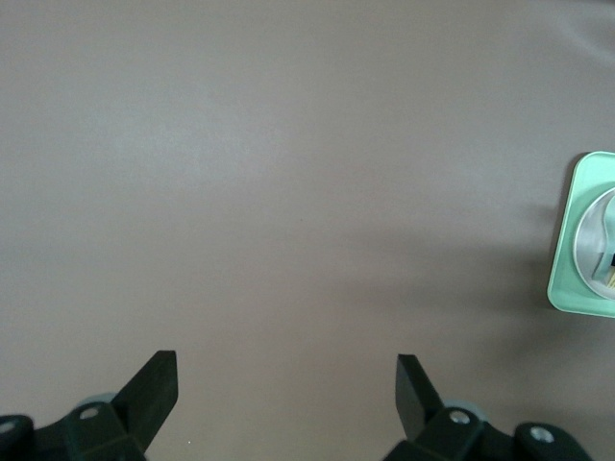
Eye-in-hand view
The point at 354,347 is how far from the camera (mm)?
637 millimetres
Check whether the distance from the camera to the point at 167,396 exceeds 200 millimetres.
No
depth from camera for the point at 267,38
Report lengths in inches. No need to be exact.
23 inches
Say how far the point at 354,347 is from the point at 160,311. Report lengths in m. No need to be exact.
0.33 metres
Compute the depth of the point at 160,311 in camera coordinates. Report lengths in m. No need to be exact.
0.63 metres
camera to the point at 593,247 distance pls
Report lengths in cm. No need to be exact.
60 centimetres
